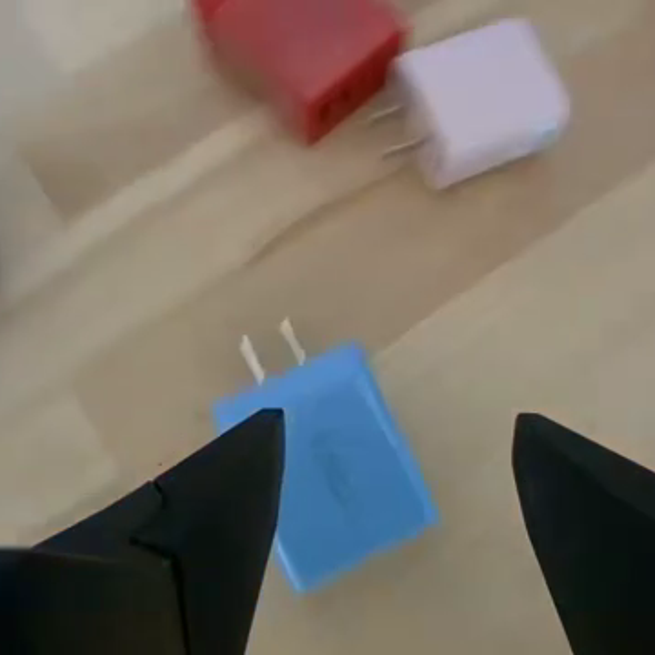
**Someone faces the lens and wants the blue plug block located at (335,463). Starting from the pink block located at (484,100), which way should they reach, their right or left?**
right

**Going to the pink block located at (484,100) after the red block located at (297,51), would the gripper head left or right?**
right

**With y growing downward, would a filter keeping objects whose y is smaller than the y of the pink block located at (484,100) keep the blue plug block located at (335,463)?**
no

